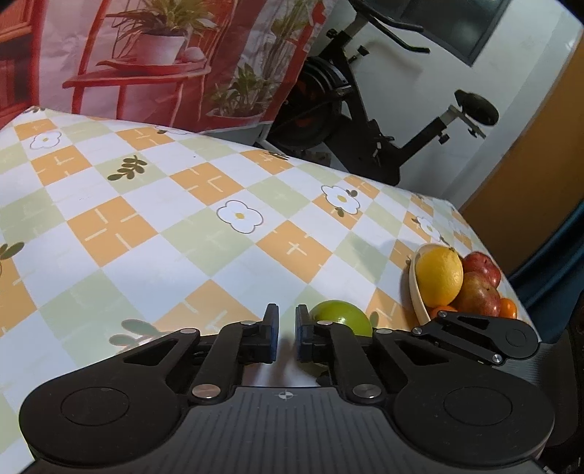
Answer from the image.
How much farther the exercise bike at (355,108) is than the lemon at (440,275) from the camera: 85.2cm.
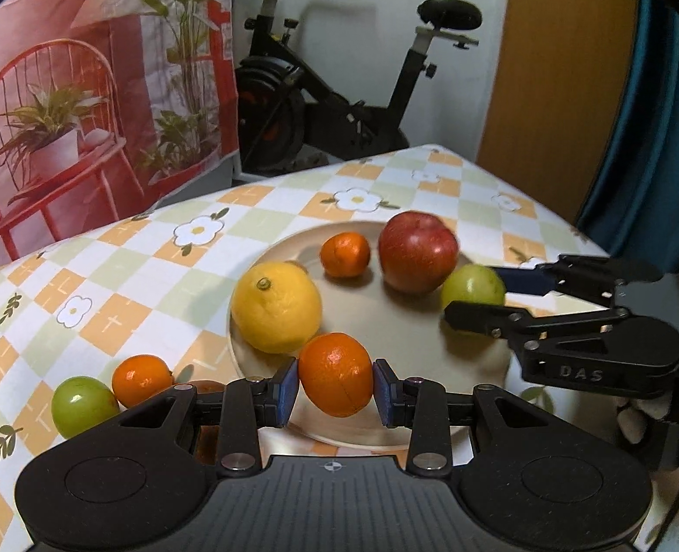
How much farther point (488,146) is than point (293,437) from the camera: 52.1cm.
